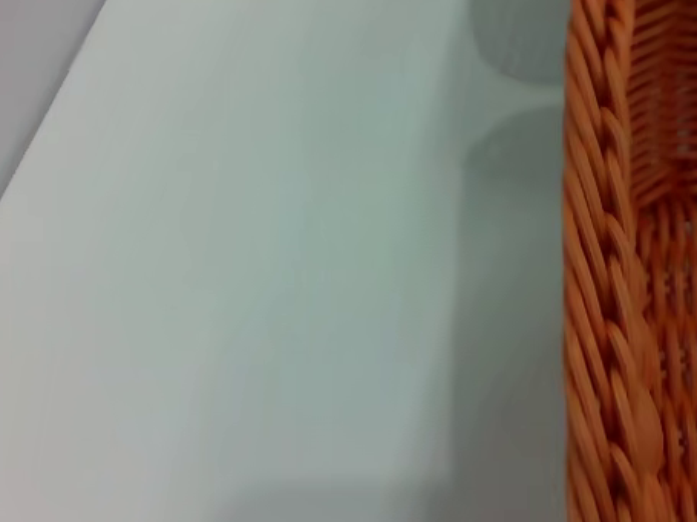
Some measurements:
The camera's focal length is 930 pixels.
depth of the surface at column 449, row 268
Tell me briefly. It's about 37.0 cm away.
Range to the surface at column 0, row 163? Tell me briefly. Looks like 42.5 cm.
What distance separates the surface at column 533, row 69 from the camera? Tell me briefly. Roughly 39.9 cm.
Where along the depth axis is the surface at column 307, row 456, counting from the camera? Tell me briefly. The depth is 35.0 cm.
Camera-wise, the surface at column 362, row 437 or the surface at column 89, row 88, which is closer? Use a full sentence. It looks like the surface at column 362, row 437 is nearer.
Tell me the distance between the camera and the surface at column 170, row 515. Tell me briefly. The surface at column 170, row 515 sits about 35.2 cm away.
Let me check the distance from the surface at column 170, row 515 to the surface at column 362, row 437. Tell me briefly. That's roughly 7.7 cm.
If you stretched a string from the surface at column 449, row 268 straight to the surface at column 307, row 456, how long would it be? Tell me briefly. Just about 9.2 cm.
